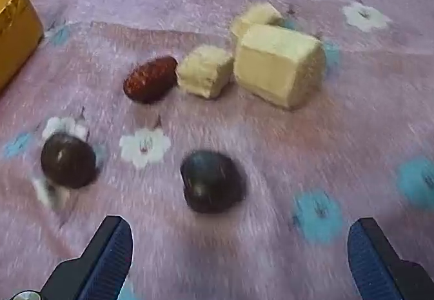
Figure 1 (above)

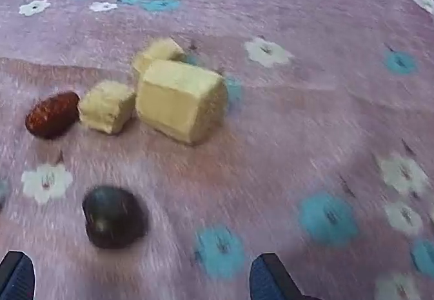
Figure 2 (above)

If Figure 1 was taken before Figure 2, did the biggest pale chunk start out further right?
yes
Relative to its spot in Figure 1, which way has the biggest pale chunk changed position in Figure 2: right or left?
left
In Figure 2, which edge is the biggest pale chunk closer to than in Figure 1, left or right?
left
